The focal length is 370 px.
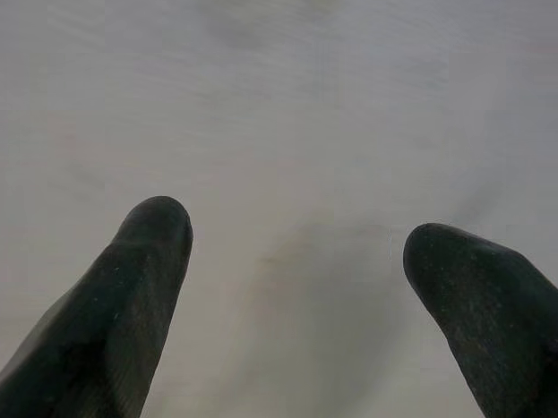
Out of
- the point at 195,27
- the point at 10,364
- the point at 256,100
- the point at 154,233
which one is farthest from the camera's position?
the point at 256,100

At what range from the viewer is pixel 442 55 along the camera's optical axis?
0.18 meters

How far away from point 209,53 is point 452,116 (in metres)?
0.14

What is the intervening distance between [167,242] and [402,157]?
0.563 feet

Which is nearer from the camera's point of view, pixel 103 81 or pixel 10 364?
pixel 10 364

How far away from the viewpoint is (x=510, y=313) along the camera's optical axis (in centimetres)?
6.4

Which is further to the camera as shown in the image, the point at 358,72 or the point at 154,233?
the point at 358,72

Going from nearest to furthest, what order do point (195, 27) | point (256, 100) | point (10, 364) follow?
point (10, 364) < point (195, 27) < point (256, 100)

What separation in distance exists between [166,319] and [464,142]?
19.6 centimetres

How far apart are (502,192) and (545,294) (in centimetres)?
19.6

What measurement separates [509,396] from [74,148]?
22.5cm

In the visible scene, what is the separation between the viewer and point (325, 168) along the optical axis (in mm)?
222

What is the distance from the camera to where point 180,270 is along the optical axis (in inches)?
3.63

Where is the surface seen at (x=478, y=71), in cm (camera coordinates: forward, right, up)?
(18.4, 10.2, 7.0)

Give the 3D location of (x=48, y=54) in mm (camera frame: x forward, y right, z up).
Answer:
(173, -111, 74)

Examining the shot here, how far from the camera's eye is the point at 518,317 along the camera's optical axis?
62 mm

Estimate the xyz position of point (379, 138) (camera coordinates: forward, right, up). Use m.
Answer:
(0.209, 0.057, 0.041)

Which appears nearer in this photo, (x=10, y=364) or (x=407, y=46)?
(x=10, y=364)

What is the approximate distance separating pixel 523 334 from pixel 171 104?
0.597 feet

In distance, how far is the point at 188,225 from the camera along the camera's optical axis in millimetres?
101

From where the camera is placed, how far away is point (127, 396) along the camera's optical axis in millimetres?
64

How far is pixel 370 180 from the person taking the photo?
22.7 cm

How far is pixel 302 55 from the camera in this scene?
0.587 feet
